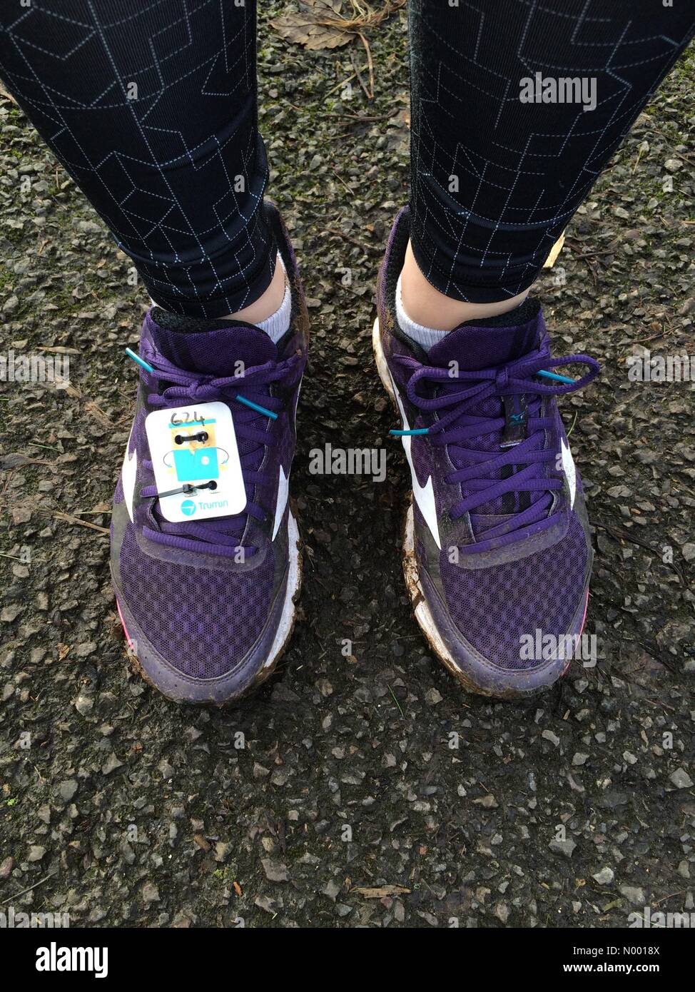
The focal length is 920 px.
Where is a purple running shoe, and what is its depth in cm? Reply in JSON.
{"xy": [210, 502], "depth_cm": 46.2}
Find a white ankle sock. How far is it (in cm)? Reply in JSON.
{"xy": [280, 313], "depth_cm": 46.9}
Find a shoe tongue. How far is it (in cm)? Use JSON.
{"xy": [476, 359], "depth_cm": 45.2}
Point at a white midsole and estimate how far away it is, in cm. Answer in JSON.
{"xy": [407, 534], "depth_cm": 51.0}
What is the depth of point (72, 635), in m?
0.50
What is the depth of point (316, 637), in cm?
49.9
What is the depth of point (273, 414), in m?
0.47
